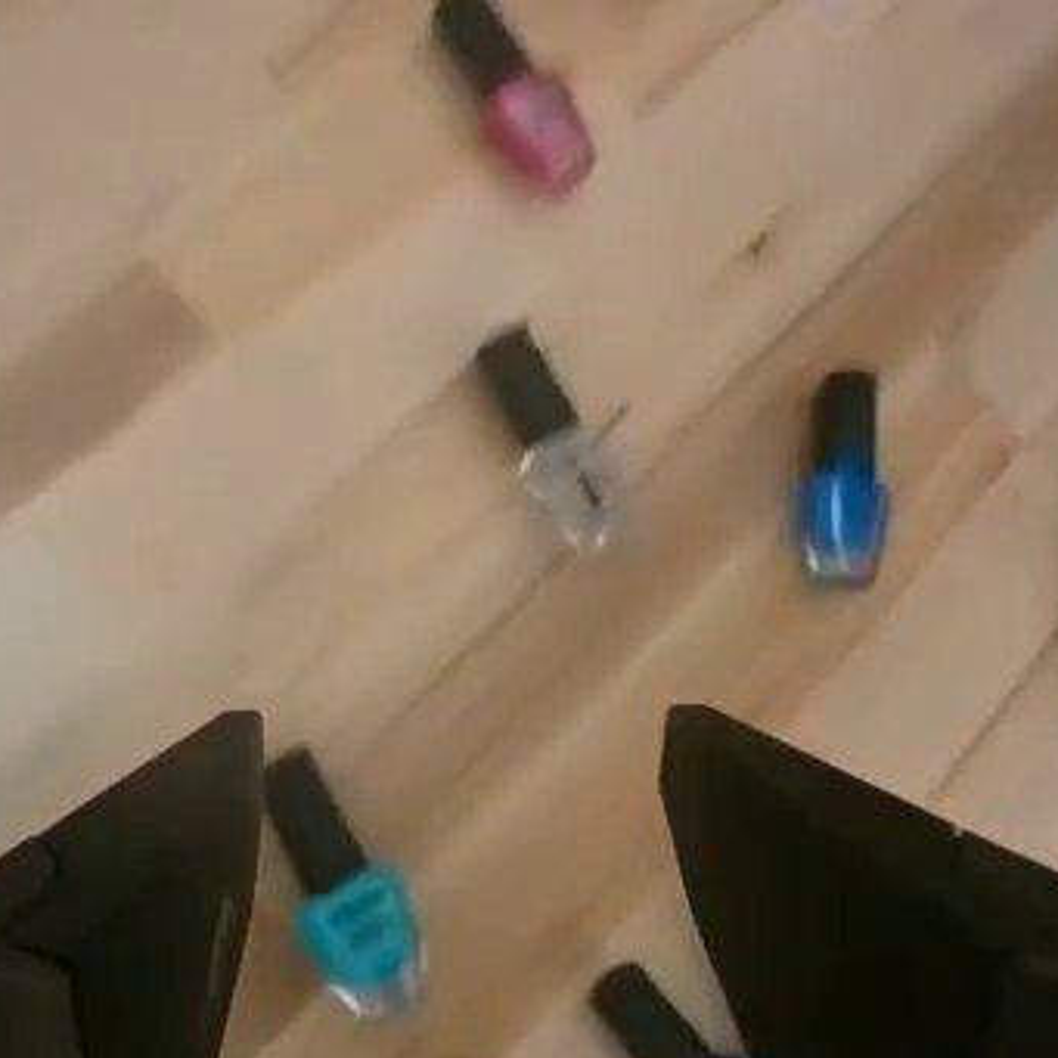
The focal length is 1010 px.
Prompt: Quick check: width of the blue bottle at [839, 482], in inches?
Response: 0.8 in.

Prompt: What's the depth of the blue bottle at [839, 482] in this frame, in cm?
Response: 27.3 cm.

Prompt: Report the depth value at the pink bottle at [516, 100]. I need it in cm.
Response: 27.4 cm.

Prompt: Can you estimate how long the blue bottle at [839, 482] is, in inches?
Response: 2.4 in.

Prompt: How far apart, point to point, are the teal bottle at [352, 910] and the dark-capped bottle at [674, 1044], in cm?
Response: 8.6 cm.

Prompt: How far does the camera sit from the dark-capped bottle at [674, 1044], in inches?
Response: 9.4 in.

